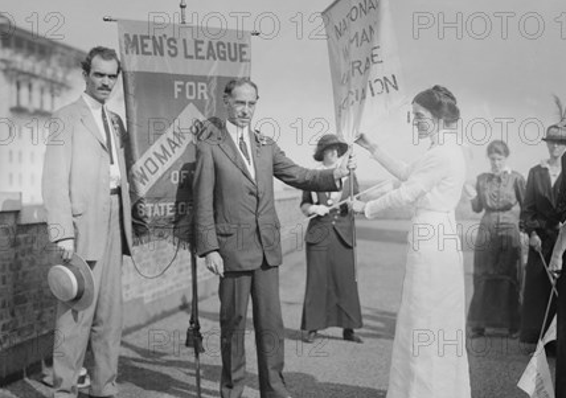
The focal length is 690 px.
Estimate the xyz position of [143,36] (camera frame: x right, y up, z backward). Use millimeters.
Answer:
(-921, 1074, -4542)

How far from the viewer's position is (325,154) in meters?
6.67

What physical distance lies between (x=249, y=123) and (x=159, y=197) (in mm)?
818

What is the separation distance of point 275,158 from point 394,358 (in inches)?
58.3

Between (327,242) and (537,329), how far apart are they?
203 centimetres

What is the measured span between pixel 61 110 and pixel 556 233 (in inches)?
143

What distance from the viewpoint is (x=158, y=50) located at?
4.60 meters

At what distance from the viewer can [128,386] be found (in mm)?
4842

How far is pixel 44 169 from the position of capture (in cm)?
413

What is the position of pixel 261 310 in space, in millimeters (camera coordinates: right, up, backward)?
(-135, -685, -4299)

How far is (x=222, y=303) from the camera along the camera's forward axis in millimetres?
4323

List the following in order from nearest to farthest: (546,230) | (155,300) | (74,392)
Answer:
(74,392) < (546,230) < (155,300)

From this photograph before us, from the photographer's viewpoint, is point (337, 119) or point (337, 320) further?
point (337, 320)

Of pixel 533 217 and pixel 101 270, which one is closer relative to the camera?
pixel 101 270

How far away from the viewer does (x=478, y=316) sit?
6713mm

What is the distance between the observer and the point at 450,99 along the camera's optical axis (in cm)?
384

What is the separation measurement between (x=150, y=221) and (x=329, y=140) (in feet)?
8.02

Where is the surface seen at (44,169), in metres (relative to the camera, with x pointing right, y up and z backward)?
(-1.43, 0.17, -4.13)

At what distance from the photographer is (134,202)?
4.61 meters

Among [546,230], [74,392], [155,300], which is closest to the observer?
[74,392]

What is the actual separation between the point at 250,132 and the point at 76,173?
3.63 ft

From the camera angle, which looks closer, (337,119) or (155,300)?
(337,119)

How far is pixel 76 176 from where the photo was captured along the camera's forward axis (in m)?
4.18
